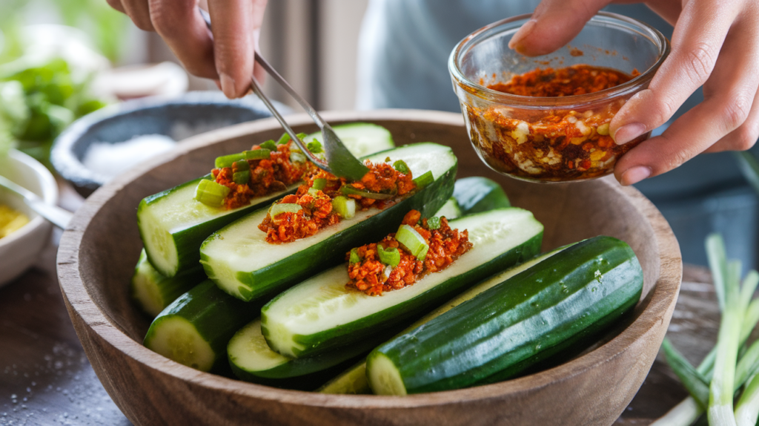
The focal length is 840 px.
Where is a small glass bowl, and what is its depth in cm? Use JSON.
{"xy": [552, 119], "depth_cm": 32.0}
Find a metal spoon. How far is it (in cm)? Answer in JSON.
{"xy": [328, 136], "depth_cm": 34.6}
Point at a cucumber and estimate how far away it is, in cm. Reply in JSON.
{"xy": [368, 315], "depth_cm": 30.4}
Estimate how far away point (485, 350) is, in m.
0.294
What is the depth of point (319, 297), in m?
0.308
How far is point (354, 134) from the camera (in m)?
0.403
